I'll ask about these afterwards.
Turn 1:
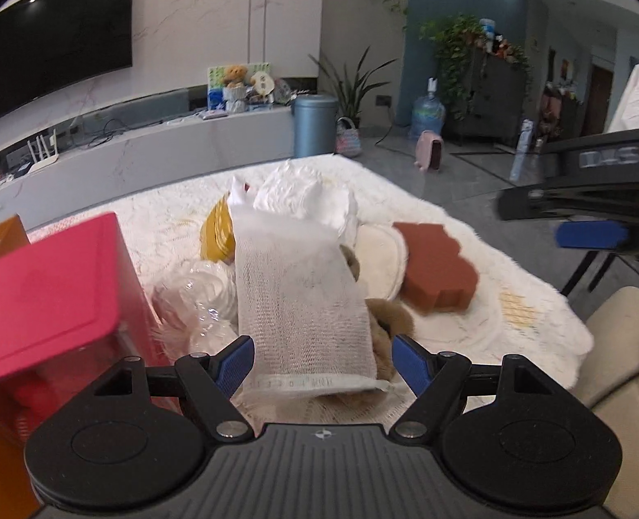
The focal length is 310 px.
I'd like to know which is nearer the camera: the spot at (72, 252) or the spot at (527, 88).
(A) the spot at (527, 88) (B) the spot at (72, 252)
B

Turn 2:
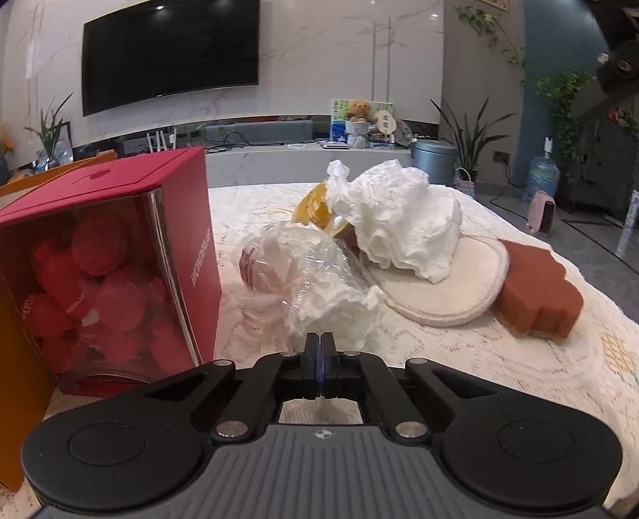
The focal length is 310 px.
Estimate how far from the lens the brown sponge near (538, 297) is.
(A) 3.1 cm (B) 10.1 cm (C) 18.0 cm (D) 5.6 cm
C

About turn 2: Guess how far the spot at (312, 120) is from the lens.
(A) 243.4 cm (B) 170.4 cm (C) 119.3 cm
B

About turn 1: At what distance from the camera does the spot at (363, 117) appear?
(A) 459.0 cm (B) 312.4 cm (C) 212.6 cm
C

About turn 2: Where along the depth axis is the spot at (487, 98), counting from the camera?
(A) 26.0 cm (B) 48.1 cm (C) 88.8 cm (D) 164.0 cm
D

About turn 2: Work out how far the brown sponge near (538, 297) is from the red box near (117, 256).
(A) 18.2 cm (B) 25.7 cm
B

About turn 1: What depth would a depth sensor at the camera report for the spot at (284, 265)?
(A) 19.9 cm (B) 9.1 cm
A

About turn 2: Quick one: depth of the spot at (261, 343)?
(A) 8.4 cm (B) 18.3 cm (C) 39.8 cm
B

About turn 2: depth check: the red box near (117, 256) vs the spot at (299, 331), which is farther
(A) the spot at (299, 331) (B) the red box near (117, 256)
A

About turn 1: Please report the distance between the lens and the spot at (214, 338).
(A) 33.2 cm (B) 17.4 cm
B

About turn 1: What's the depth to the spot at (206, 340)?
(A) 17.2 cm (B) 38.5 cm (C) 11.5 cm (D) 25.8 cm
A

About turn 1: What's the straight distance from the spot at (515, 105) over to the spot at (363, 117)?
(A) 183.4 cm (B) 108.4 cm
A

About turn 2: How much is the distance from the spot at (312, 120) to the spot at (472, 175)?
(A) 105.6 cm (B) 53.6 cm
A

